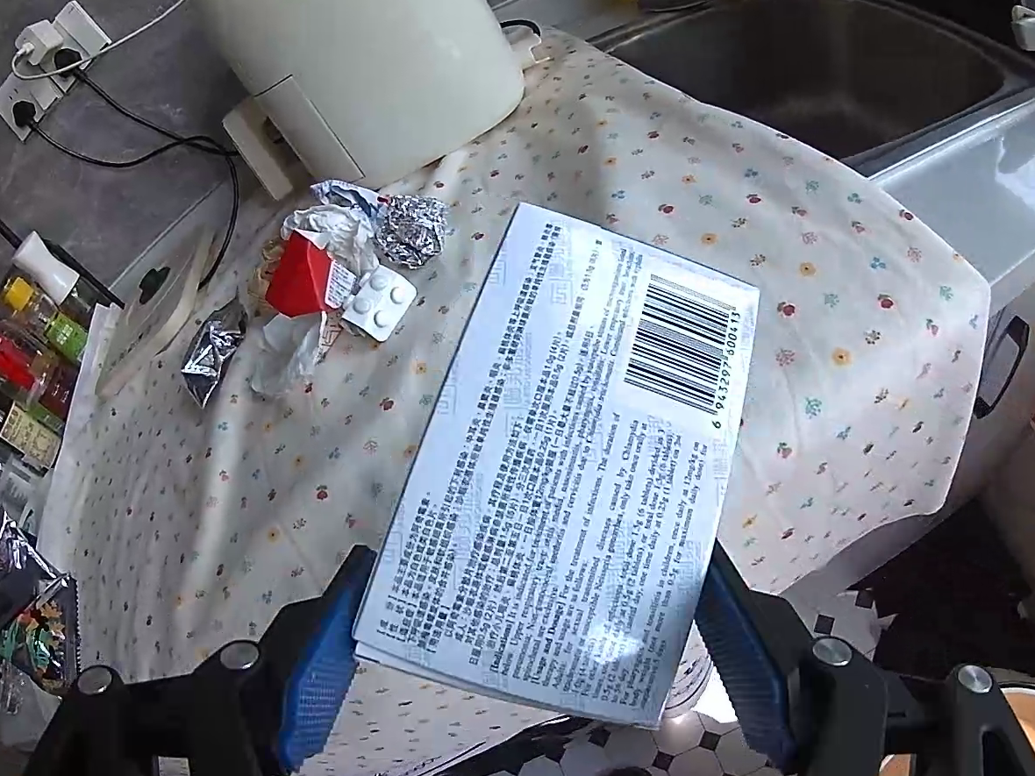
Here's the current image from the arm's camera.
Which would the camera see as farther away: the medicine box at (567,446) or the floral cloth at (839,297)?
Answer:
The floral cloth.
the medicine box at (567,446), width
Answer:
Around 6.2 centimetres.
